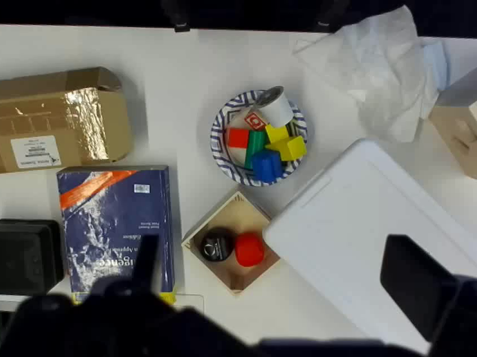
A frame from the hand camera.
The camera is 692 mm above the table.
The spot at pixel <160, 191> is 40 mm above the table.
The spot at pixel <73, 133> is 51 mm above the table.
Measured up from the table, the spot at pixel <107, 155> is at 42 mm.
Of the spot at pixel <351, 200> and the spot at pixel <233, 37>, the spot at pixel <233, 37> is lower.
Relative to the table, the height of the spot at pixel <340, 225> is 168 mm.
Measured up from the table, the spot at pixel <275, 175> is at 29 mm.
